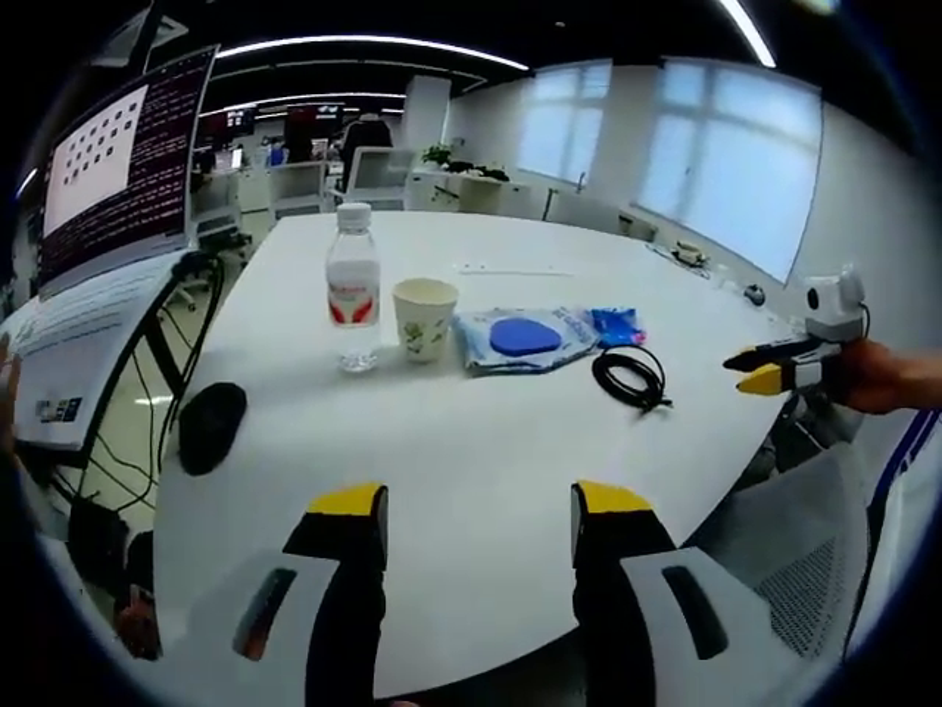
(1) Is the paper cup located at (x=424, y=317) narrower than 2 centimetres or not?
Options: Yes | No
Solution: No
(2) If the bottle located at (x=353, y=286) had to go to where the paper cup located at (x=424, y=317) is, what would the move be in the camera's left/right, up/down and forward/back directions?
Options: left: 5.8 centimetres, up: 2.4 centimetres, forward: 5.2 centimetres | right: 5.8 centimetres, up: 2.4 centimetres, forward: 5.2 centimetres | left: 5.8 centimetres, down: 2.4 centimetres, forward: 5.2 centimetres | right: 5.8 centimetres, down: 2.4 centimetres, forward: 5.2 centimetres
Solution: right: 5.8 centimetres, down: 2.4 centimetres, forward: 5.2 centimetres
